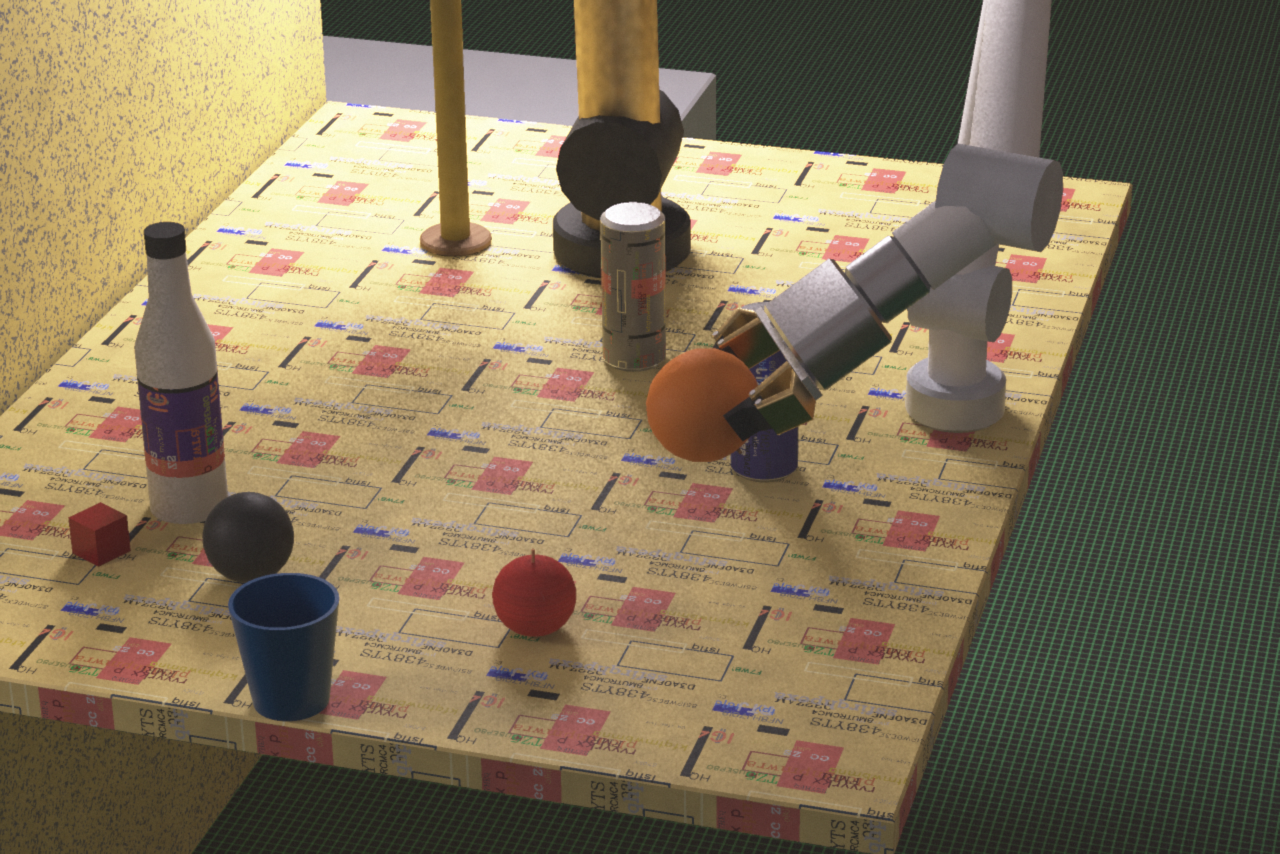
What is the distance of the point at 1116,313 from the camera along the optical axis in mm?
4017

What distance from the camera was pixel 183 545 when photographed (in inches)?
87.93

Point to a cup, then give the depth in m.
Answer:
(286, 642), 1.980 m

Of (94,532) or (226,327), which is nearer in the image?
(94,532)

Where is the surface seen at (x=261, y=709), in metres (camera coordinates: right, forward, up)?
(-0.257, 2.023, -0.192)

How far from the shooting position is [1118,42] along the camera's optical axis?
16.186 feet

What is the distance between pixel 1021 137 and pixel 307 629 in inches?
22.68

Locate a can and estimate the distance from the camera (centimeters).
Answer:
[633,286], 244.1 centimeters

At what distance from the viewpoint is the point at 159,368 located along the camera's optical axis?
2.20 metres

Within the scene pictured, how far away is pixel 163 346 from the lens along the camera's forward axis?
219.7 cm

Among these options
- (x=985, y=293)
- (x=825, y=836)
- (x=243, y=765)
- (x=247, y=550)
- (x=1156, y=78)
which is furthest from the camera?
(x=1156, y=78)

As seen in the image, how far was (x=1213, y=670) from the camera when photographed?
322.6 cm

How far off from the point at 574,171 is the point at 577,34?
0.393ft

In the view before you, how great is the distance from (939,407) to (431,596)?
1.518 ft

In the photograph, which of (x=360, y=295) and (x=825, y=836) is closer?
(x=825, y=836)

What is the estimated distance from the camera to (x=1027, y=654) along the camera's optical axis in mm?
3258

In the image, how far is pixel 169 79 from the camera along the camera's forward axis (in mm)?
2673

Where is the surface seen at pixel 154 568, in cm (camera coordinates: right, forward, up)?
(-36.0, 220.4, -10.5)

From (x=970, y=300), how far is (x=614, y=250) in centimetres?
30.1
